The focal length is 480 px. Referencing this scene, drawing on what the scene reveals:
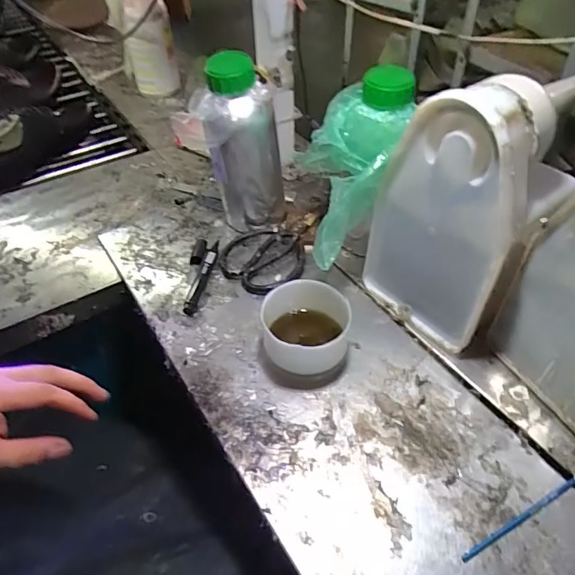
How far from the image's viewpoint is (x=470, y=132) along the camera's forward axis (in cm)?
41.2

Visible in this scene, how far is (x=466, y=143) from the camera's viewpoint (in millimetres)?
405

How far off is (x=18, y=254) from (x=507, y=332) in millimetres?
632

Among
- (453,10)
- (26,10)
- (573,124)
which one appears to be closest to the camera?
(573,124)

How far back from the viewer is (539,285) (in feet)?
1.469

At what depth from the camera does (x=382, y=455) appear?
0.441 meters

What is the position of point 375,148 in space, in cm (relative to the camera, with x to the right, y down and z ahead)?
(9.0, -14.2, 48.9)

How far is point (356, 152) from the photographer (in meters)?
0.501

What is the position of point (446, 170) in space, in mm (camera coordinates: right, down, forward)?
(142, -105, 430)

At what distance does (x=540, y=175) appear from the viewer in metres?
0.492

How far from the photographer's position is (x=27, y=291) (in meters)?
0.613

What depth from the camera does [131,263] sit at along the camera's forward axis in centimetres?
63.8

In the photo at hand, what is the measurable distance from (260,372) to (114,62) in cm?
104.3

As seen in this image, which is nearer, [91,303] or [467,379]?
[467,379]

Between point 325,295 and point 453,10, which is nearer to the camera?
point 325,295

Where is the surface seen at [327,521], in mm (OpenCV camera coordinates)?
(33, 196, 403)

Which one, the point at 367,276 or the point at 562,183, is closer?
the point at 562,183

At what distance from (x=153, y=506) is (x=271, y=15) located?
0.654 m

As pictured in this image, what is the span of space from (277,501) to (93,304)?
355mm

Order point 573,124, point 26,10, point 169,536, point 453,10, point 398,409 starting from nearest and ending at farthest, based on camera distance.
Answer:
point 398,409 → point 169,536 → point 573,124 → point 453,10 → point 26,10

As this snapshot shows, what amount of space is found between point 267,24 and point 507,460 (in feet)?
2.011

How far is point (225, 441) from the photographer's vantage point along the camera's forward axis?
456mm

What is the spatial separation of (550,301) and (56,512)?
57.8 centimetres
